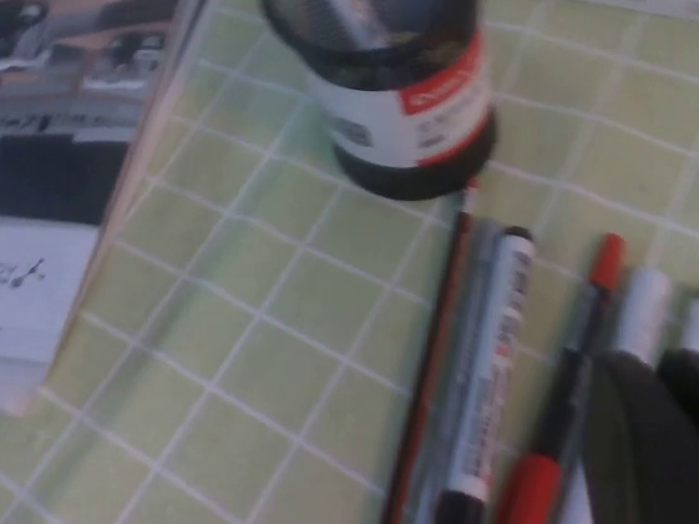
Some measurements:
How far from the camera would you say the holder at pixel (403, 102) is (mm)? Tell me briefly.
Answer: The holder at pixel (403, 102) sits about 300 mm away.
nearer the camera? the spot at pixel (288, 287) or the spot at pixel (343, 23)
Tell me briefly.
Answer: The nearer one is the spot at pixel (343, 23).
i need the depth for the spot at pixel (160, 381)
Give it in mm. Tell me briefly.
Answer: About 346 mm from the camera.
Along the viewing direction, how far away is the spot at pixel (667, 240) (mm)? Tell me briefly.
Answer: About 329 mm from the camera.
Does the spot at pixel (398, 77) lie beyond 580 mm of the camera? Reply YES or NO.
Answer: NO
